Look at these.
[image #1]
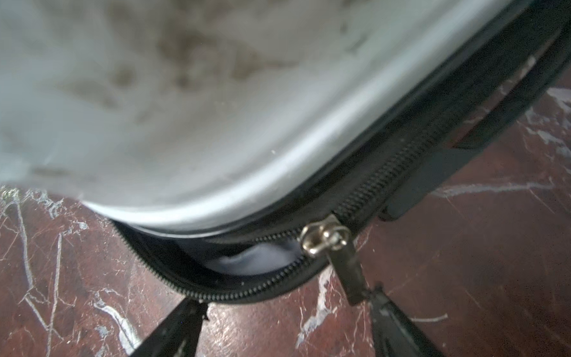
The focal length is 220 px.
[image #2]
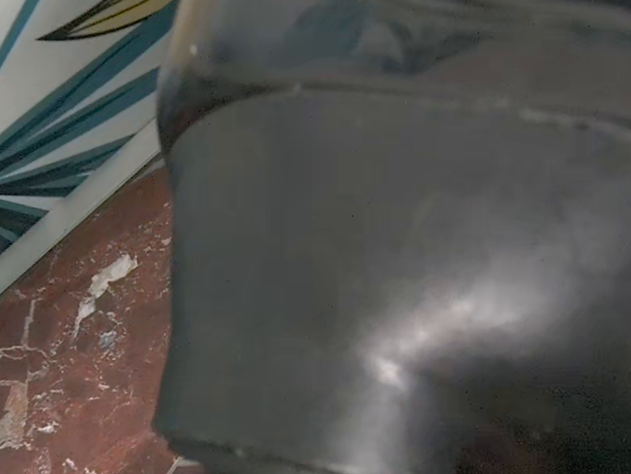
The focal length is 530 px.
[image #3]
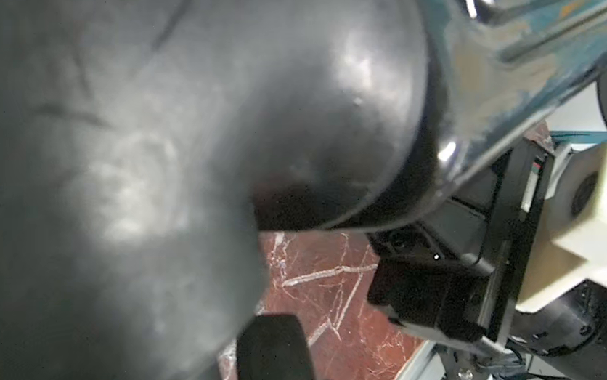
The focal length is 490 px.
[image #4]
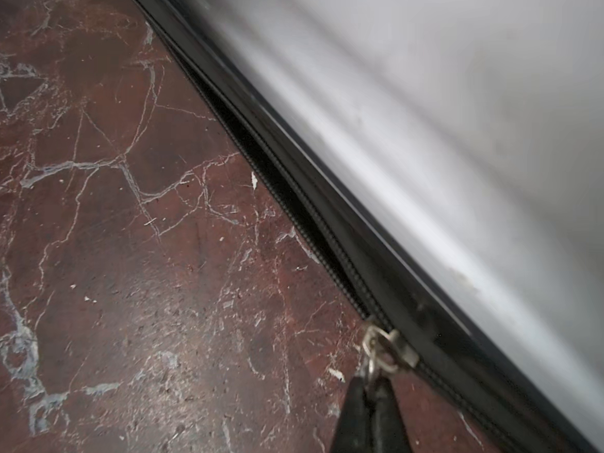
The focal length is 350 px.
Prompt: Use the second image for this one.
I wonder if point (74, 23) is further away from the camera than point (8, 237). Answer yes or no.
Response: No.

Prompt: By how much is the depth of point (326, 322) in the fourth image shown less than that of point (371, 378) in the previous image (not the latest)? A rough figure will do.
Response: 9 inches.

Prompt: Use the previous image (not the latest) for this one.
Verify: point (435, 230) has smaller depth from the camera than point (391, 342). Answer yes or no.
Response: Yes.

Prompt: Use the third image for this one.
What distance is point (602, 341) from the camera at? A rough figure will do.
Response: 12 inches.

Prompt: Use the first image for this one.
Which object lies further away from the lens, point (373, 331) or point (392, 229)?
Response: Point (392, 229).

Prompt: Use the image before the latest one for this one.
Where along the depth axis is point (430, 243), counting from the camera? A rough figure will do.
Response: 10 inches.

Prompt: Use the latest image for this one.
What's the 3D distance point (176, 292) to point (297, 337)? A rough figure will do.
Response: 4 inches.

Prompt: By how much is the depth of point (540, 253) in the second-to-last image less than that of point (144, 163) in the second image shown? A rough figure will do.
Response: 4 inches.

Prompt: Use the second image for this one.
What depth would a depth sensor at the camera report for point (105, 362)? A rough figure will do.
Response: 11 inches.

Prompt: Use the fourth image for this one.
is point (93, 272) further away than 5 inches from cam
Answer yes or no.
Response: Yes.

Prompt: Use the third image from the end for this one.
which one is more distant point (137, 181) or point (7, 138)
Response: Point (137, 181).

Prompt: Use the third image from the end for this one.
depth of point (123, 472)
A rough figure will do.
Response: 10 inches.

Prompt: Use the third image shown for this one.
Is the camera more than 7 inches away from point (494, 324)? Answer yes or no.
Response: Yes.

